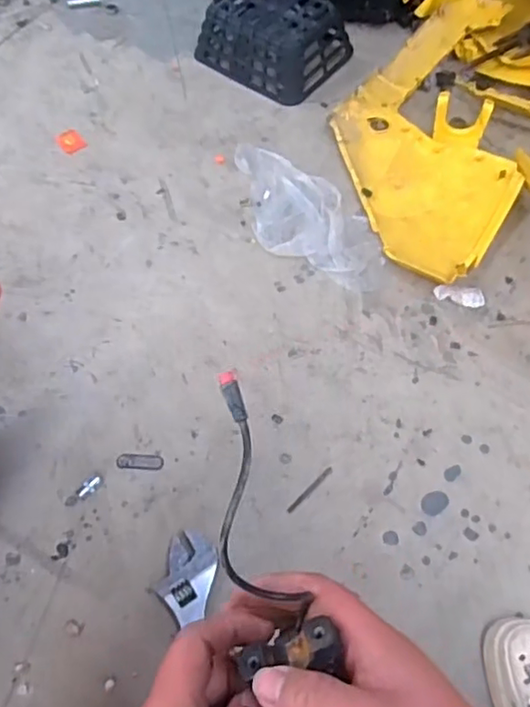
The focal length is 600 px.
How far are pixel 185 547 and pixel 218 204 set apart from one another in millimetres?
681

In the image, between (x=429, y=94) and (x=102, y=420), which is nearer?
(x=102, y=420)

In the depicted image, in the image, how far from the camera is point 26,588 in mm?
818

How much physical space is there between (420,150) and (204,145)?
45.7 centimetres

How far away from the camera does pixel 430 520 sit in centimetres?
86.8

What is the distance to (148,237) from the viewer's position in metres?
1.17

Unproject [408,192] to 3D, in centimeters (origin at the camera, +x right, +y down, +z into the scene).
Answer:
(29.2, -32.5, 122.1)

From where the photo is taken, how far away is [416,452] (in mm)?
922

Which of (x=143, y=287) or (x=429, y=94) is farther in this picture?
(x=429, y=94)

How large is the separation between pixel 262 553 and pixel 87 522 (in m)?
0.26

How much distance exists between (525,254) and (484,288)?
0.387 feet

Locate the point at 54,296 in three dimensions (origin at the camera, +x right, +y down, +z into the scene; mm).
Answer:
(-378, -101, 1091)

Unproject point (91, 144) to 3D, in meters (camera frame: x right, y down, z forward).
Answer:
(-0.369, -0.444, 1.305)

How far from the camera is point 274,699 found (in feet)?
0.88

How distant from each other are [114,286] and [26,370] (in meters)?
0.22

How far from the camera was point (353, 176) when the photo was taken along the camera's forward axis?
1.24 meters

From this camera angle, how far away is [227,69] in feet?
4.70

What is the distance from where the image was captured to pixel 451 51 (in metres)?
1.44

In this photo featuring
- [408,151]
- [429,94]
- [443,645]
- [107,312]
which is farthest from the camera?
[429,94]

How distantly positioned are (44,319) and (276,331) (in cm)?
40.8

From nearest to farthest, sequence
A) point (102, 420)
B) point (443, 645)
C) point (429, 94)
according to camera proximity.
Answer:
point (443, 645)
point (102, 420)
point (429, 94)

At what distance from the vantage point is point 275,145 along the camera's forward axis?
130.6 centimetres
